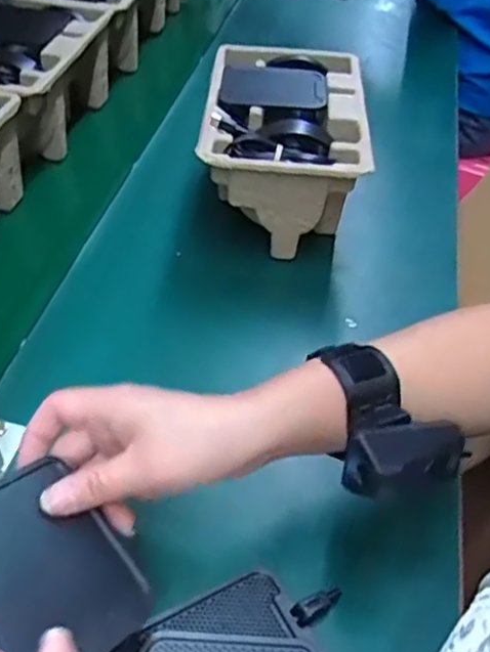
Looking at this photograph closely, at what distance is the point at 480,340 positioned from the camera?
15.65 inches

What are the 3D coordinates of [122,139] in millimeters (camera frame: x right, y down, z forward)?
(-165, -251, 896)

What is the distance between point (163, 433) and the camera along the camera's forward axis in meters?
0.331

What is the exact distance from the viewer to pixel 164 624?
0.378m

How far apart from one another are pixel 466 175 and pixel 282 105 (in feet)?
2.221

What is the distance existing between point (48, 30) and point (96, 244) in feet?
0.907

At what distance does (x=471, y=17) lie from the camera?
101.4cm

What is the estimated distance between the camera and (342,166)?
1.783ft

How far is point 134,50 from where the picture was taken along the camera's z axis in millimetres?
892

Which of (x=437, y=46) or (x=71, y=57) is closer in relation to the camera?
(x=71, y=57)

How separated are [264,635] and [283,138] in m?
0.397

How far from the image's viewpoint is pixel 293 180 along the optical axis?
1.814 ft

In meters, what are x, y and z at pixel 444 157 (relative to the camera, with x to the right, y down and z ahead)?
(0.229, -0.194, 0.773)

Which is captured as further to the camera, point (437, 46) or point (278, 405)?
point (437, 46)

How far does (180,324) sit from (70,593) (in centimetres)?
33.1

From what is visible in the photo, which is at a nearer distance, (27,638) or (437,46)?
(27,638)

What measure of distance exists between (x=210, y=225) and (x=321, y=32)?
1.774ft

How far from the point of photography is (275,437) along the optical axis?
342 mm

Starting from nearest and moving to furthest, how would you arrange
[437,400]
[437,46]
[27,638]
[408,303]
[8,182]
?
[27,638], [437,400], [408,303], [8,182], [437,46]

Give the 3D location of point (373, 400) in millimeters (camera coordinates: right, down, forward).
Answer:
(71, 41, 369)

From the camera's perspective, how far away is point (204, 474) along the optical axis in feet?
1.096

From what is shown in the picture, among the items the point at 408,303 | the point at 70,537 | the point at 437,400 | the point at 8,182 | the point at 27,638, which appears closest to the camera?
the point at 27,638

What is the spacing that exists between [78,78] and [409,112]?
1.316 ft
